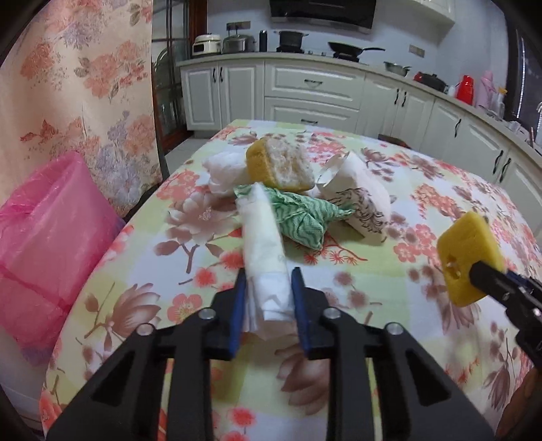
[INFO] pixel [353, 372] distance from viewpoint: 47 mm
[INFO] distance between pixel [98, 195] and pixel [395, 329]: 273 mm
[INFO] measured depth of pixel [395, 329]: 62 mm
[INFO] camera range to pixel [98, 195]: 173 mm
